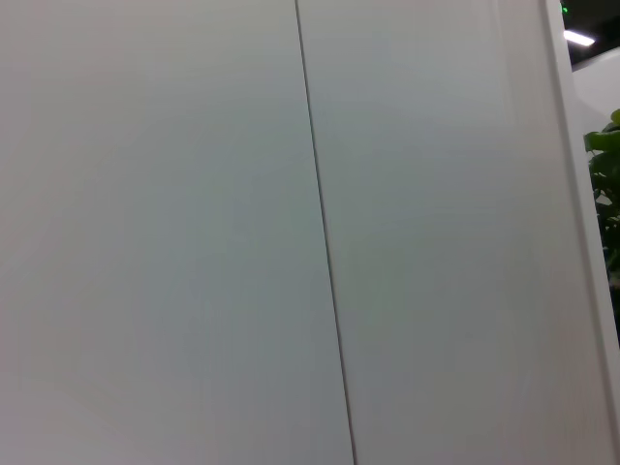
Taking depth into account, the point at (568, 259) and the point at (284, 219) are 62.3 cm apart.
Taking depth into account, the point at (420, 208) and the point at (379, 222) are 8.6 cm apart.
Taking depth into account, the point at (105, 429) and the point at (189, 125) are 28.6 cm apart.
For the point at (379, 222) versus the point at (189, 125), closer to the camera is the point at (189, 125).
